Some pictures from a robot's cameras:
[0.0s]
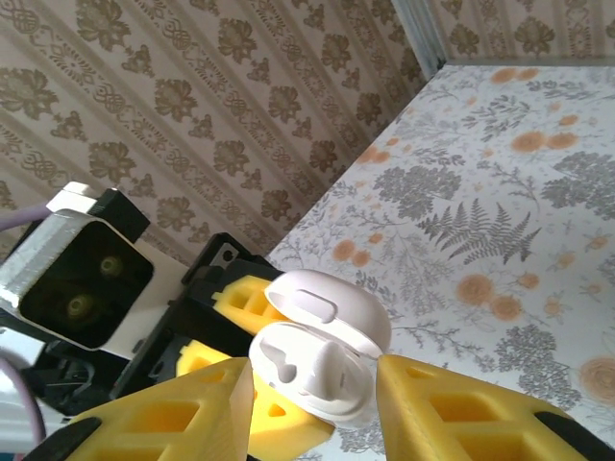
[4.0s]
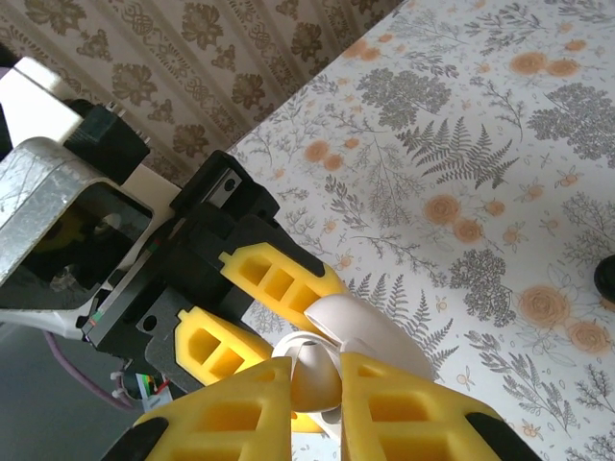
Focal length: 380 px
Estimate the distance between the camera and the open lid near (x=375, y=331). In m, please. Around 0.111 meters.
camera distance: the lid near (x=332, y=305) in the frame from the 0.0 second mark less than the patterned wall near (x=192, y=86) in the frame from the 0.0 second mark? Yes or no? yes
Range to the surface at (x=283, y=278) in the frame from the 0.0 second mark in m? Its depth is about 0.127 meters.
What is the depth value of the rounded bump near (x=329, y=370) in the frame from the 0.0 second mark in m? 0.111 meters, roughly.
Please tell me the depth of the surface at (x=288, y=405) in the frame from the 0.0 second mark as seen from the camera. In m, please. Its depth is about 0.123 meters.
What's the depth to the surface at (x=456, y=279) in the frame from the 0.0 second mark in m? I'd say 0.458 meters.
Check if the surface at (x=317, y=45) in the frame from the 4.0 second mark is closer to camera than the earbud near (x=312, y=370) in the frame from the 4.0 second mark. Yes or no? no
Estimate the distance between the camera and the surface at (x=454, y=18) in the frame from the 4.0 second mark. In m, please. It's 0.584 meters away.
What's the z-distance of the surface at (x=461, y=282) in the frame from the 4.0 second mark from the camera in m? Estimated at 0.396 meters.
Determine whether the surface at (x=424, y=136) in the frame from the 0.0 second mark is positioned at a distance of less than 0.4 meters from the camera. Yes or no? no
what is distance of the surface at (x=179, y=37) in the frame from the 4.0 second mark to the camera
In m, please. Approximately 0.581 meters.
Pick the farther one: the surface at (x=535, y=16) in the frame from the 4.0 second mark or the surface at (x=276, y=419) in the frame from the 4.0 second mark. It's the surface at (x=535, y=16) in the frame from the 4.0 second mark.
